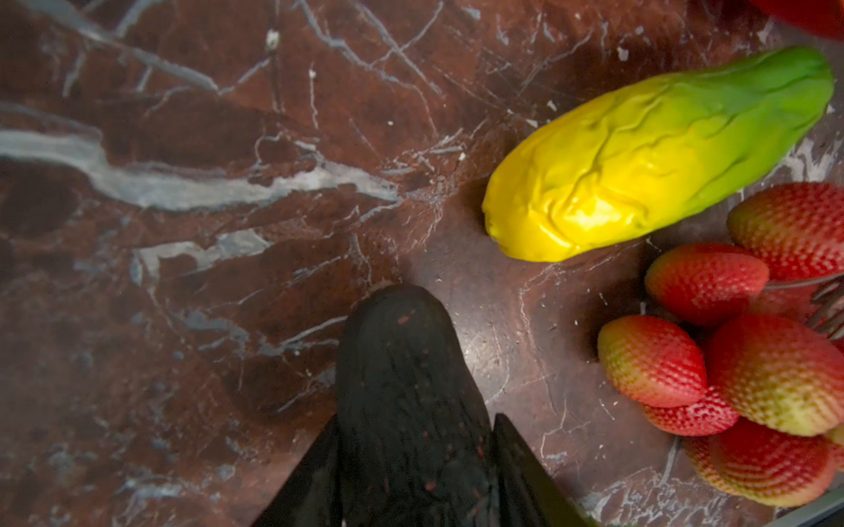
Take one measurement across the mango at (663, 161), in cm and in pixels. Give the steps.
Actual size ≈ 4.2 cm
Opposite edges: (632, 84), (686, 217)
Apparent size = sqrt((686 - 632)^2 + (217 - 84)^2) = 144 px
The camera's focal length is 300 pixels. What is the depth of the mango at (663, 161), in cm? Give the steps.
Distance from the camera = focal length * actual size / apparent size = 300 * 4.2 / 144 = 8.8 cm
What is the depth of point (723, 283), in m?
0.12
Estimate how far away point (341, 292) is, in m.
0.10
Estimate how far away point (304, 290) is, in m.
0.10
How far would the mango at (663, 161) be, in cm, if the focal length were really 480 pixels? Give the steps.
Distance from the camera = focal length * actual size / apparent size = 480 * 4.2 / 144 = 14.0 cm
